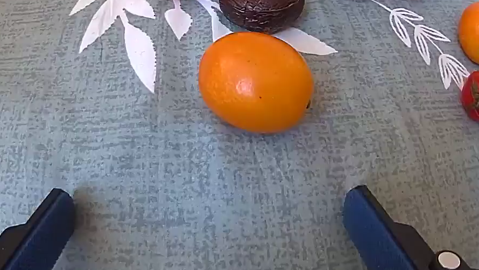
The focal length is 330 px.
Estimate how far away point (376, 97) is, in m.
0.137
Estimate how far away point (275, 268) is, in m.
0.097
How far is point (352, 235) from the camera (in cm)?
9.6
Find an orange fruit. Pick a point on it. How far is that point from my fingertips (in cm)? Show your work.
Where the fingertips would meet: at (207, 183), depth ≈ 13.1 cm
Orange fruit: at (255, 80), depth ≈ 11.0 cm
Forward = object depth - fingertip depth = 11.0 - 13.1 = -2.1 cm
Right of the fingertips ≈ 1.6 cm
Down from the fingertips ≈ -4.0 cm
Total distance = √(forward² + right² + down²) = √((-2.1)² + 1.6² + (-4.0)²) = 4.8 cm
